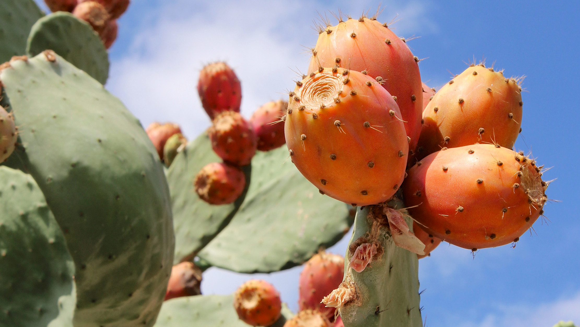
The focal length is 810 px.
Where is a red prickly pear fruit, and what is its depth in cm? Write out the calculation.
Position in the image: (475, 195)
Edge pixels: (404, 194), (544, 195)
Apparent size = √((544 - 404)² + (195 - 194)²) = 140 px
Physical size ≈ 7.0 cm
Distance from the camera = focal length × physical size / apparent size = 810 × 7.0 / 140 = 40.5 cm
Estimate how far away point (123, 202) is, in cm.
55.2
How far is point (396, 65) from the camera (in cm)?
41.6
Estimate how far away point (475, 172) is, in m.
0.400
